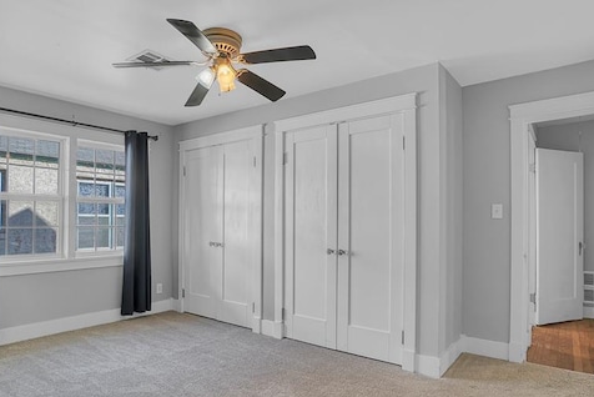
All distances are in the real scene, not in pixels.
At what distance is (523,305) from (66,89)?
4.64 metres

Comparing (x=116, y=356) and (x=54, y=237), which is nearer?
(x=116, y=356)

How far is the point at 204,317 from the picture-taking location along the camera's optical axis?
4894 millimetres

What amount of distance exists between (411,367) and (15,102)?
439cm

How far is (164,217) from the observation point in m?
5.28

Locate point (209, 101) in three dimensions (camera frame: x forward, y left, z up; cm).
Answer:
(433, 93, 102)

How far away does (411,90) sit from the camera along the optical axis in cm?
342

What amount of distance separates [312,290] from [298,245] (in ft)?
1.51

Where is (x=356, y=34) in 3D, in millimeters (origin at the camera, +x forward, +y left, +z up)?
(2823, -399, 1108)

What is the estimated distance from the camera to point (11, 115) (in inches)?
155

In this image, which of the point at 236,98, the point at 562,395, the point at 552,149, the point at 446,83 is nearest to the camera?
the point at 562,395

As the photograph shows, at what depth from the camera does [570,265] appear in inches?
194

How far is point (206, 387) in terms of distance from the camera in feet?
9.43

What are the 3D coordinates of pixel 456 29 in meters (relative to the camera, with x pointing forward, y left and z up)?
(2.75, -1.04, 1.11)

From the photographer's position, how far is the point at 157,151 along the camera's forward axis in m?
5.25

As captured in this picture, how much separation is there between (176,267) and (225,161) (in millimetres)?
1614

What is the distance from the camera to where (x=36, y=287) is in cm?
403

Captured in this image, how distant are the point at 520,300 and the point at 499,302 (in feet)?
0.54

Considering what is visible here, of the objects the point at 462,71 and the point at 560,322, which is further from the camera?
the point at 560,322

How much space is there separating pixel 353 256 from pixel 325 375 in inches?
41.5

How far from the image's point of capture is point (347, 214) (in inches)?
146

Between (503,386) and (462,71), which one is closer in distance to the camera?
(503,386)

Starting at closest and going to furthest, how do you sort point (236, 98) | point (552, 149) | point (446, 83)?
point (446, 83)
point (236, 98)
point (552, 149)
